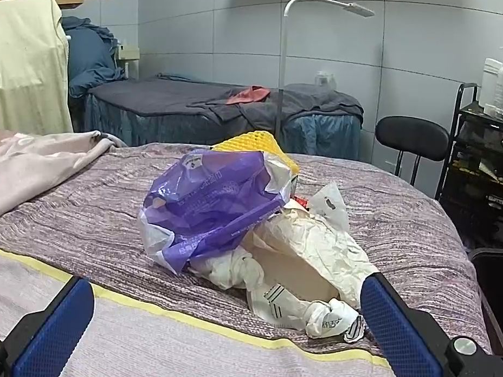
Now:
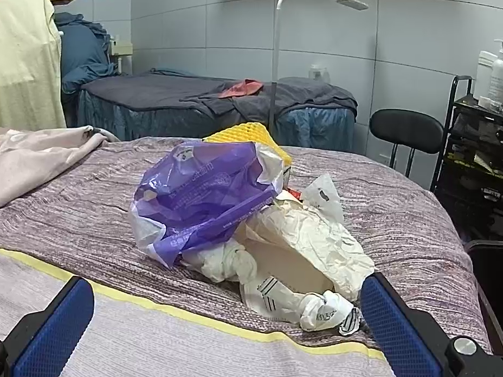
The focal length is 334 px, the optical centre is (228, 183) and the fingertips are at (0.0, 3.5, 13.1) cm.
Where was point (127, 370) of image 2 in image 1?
[136, 375]
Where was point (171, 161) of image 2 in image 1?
[180, 169]
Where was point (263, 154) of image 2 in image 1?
[271, 163]
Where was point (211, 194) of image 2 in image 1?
[220, 202]
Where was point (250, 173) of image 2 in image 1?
[258, 181]
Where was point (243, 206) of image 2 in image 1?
[251, 215]
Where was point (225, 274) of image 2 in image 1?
[232, 282]
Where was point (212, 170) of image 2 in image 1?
[221, 179]
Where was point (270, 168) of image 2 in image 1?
[278, 177]
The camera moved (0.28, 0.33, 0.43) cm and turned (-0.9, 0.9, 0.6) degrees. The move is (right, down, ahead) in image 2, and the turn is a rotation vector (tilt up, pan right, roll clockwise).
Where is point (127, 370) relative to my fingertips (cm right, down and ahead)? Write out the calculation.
In image 1: (136, 375)
Lens distortion: too large to triangulate
Depth ≈ 19.5 cm
Right of the camera ≈ -6.9 cm
Down from the camera ≈ 12.8 cm
From the fingertips = (right, down, depth) - fingertips = (-6.9, 12.8, 19.5) - (0.0, 3.5, 13.1) = (-6.9, 9.3, 6.4) cm
Would closing now pinch that exact spot? no
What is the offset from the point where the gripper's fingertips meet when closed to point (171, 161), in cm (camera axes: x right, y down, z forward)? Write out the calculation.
In image 1: (180, 169)
Lens distortion: small
With the camera's turn undone = (180, 169) rotated by (0.9, -0.9, -0.6) degrees = (174, 164)
Shift in x = 174 - 171 = 3 px, too small to triangulate
Depth ≈ 33.0 cm
Right of the camera = (x - centre x) * depth / focal length = (171 - 228) * 33.0 / 334 = -5.6 cm
Down from the camera = (y - centre y) * depth / focal length = (161 - 183) * 33.0 / 334 = -2.2 cm
From the fingertips = (right, down, depth) - fingertips = (-5.6, -2.2, 33.0) - (0.0, 3.5, 13.1) = (-5.6, -5.7, 19.9) cm
Would closing now pinch that exact spot? no
